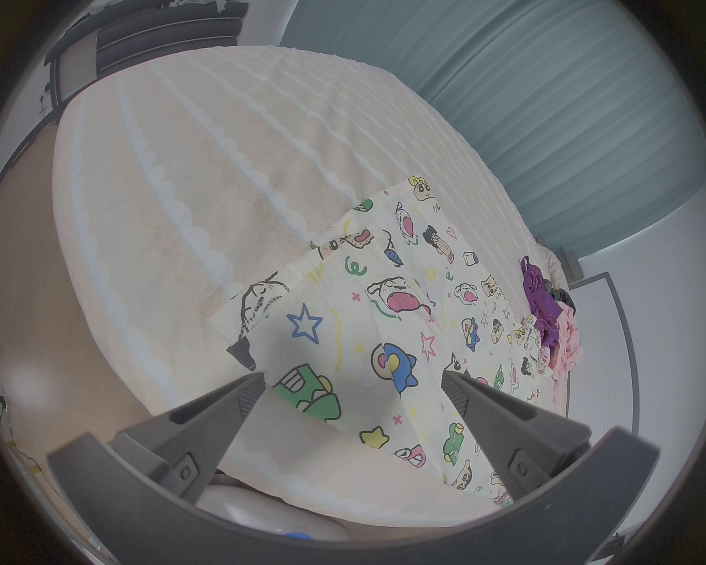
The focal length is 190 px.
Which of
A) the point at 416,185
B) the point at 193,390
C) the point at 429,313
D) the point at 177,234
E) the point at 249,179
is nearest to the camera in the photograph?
the point at 193,390

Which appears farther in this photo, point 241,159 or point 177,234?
point 241,159

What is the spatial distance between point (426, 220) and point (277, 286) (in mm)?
214

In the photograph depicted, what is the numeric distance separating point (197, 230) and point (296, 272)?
0.083 m

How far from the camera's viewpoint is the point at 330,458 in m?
0.105

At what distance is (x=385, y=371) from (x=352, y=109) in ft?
1.448

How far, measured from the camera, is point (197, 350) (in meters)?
0.094

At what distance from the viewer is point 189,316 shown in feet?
0.321

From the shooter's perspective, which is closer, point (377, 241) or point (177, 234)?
point (177, 234)

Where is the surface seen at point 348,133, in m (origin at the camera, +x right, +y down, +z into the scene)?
(-0.007, -0.231, 0.251)

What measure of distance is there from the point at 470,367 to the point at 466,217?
30.2 cm

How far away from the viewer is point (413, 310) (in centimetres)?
18.0

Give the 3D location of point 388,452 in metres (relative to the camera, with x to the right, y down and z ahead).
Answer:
(0.030, 0.139, 0.123)

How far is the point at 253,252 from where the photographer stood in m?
0.133

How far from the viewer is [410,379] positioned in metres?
0.155

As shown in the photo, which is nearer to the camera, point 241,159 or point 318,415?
point 318,415

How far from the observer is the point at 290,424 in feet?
0.339

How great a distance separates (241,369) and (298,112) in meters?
0.324

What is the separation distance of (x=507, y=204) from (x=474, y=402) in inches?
42.09

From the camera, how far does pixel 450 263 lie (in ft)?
0.816

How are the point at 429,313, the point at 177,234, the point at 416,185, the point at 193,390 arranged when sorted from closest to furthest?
the point at 193,390 → the point at 177,234 → the point at 429,313 → the point at 416,185

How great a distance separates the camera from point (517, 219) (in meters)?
0.763

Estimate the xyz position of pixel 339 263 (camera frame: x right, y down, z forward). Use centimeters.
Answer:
(-1.0, -1.6, 15.9)
